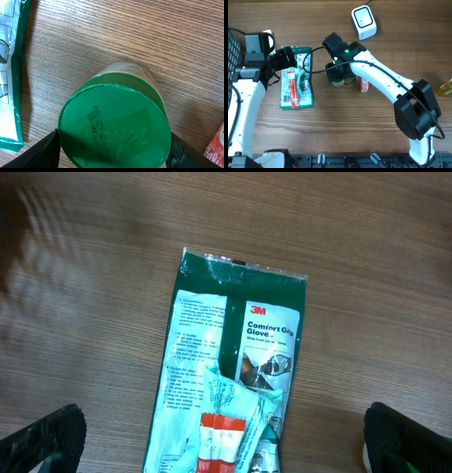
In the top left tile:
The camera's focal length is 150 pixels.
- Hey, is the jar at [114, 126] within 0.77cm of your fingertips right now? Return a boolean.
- False
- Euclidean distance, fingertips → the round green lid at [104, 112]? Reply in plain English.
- From the end effector fingertips to the round green lid at [104, 112] it is 2.6cm.
